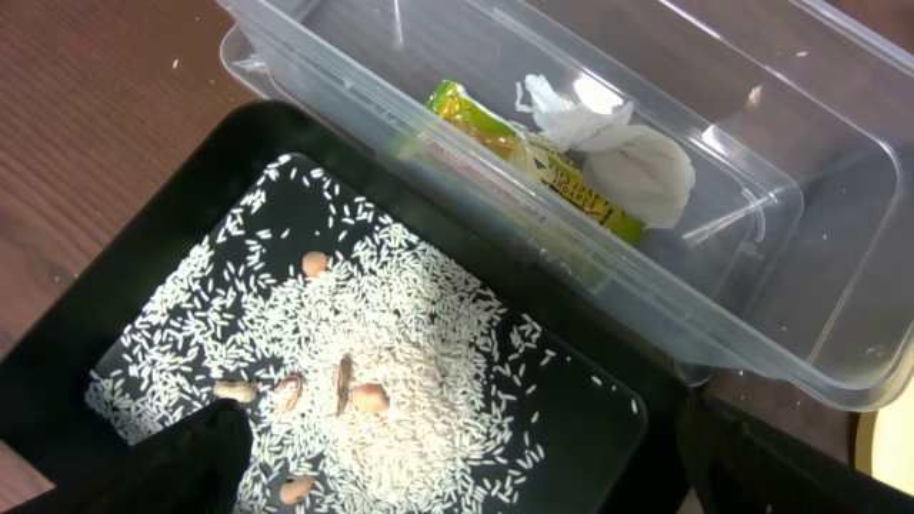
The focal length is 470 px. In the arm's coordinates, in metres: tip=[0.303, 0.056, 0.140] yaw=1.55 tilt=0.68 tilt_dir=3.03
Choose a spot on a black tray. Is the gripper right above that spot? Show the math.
Black tray: at (52, 429)
Going straight down, the gripper lands at: (435, 386)
Gap right in the picture: about -0.175 m
Gap up in the picture: about -0.021 m
Picture right, in the arm's axes = (cos(yaw), sin(yaw)) = (cos(1.55), sin(1.55)) = (0.021, 1.000)
Picture up, in the arm's axes = (-sin(yaw), cos(yaw)) = (-1.000, 0.021)
Move = gap right * picture right + gap up * picture up = -0.175 * (0.021, 1.000) + (-0.021) * (-1.000, 0.021) = (0.017, -0.175) m
New position = tip + move = (0.303, 0.056) + (0.017, -0.175) = (0.320, -0.119) m
Length of the move = sqrt(0.017^2 + (-0.175)^2) = 0.176 m
Lined up (within 0.02 m)? 0.176 >= 0.02, so no
